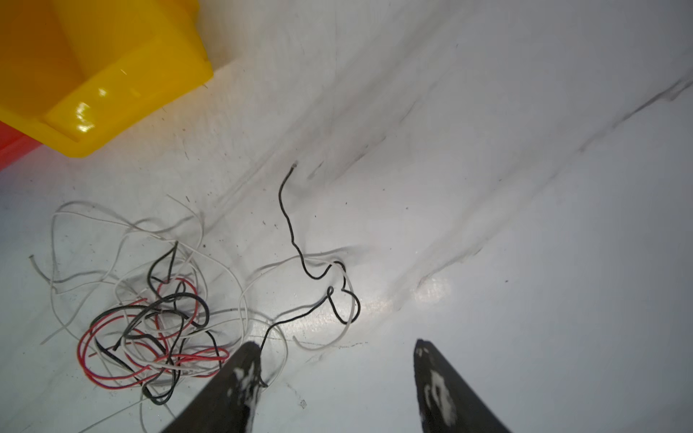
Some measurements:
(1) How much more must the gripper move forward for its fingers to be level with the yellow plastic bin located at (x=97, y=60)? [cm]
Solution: Close to 15.5 centimeters.
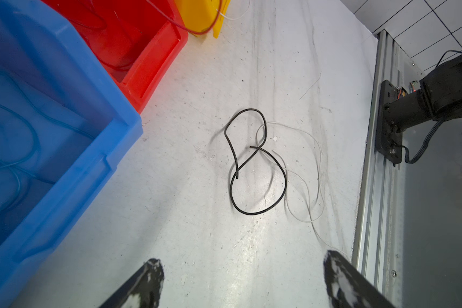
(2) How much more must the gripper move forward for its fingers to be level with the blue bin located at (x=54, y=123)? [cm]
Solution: Close to 10.0 centimeters.
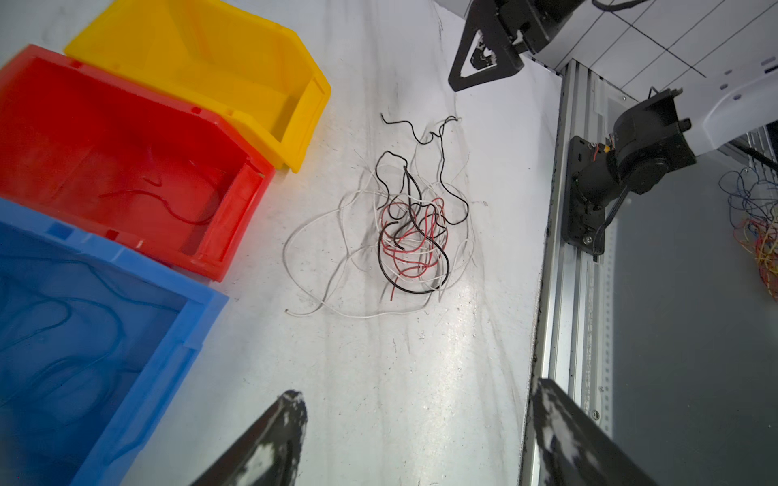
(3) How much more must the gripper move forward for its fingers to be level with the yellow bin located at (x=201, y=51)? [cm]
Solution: Close to 30.6 centimeters.
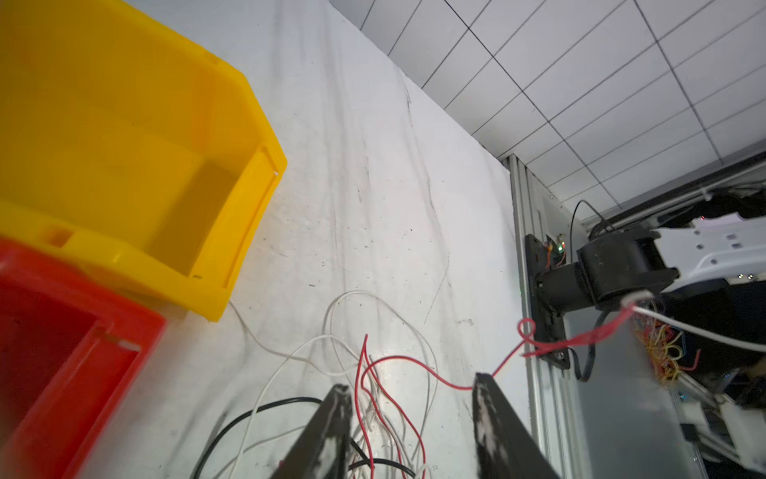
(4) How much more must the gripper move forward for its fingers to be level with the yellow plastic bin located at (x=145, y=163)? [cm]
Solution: Close to 11.4 centimeters.
